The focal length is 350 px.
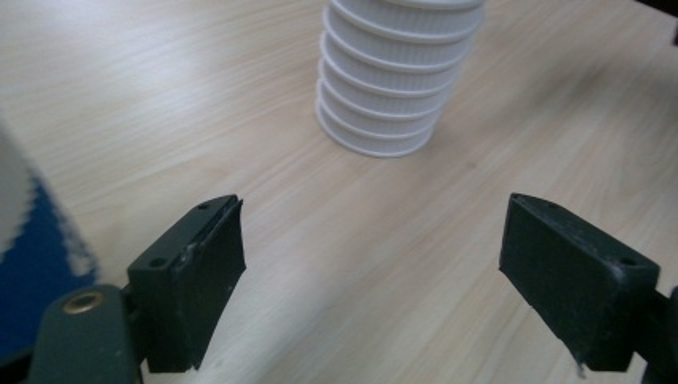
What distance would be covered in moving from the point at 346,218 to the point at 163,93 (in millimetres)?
144

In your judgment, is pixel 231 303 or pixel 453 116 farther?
pixel 453 116

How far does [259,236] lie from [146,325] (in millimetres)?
105

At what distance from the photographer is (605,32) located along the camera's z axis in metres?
0.34

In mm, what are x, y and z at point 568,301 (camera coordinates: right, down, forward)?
(47, 22, 70)

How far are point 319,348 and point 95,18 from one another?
0.942ft

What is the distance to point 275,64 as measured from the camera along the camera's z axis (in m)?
0.25

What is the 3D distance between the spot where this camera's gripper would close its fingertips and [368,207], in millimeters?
75

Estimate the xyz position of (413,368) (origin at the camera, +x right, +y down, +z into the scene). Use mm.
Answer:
(31, 73, 144)

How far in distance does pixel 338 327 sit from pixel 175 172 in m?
0.12

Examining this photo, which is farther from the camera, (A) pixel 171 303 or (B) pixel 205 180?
(B) pixel 205 180

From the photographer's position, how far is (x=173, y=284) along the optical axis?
6.4 cm

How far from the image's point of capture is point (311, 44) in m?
0.28

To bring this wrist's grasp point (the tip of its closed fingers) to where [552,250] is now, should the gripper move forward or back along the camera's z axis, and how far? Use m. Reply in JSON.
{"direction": "back", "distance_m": 0.038}

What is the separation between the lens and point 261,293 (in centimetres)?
15.5

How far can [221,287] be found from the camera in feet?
0.27

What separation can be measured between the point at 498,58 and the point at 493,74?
0.03 meters

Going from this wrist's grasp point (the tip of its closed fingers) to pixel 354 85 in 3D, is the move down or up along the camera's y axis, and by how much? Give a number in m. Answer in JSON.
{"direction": "up", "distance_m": 0.062}

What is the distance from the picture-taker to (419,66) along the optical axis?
0.16 m

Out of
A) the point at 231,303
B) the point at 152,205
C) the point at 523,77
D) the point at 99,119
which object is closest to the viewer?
the point at 231,303

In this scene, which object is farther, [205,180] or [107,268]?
[205,180]

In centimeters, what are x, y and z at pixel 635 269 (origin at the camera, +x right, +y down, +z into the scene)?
(5.1, 1.3, 5.9)

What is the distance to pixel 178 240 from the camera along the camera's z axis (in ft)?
0.24

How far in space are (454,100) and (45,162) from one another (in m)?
0.26

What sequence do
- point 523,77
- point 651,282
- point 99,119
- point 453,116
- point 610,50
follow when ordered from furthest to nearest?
point 610,50 > point 523,77 > point 453,116 > point 99,119 > point 651,282

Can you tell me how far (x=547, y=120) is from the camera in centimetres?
25.1

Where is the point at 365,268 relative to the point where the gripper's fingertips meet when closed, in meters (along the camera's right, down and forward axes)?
(0.003, 0.029, 0.054)
